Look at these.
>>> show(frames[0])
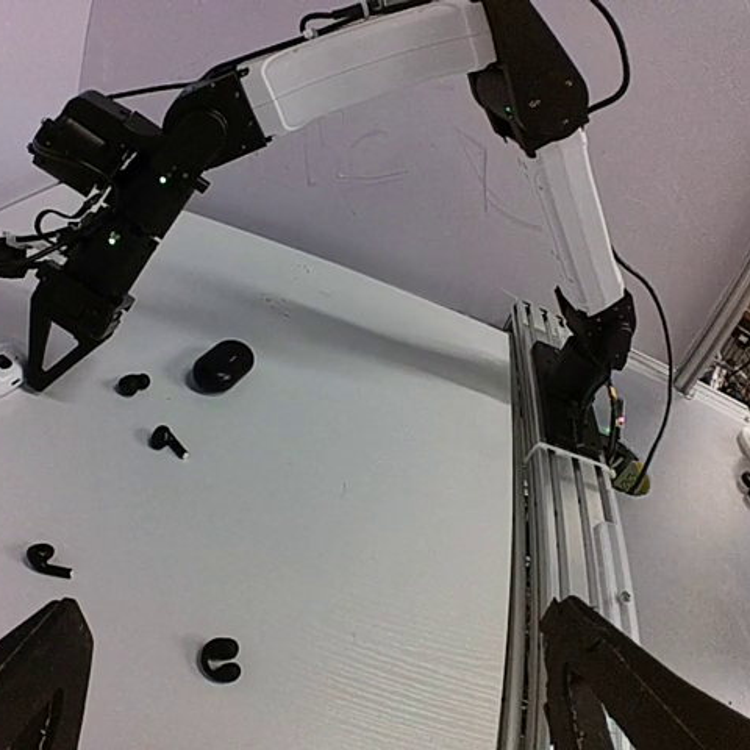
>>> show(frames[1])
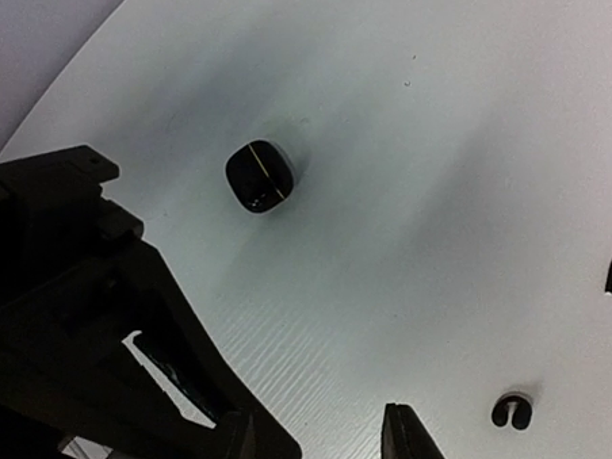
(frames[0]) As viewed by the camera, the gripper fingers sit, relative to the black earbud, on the right.
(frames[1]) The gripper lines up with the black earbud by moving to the right.
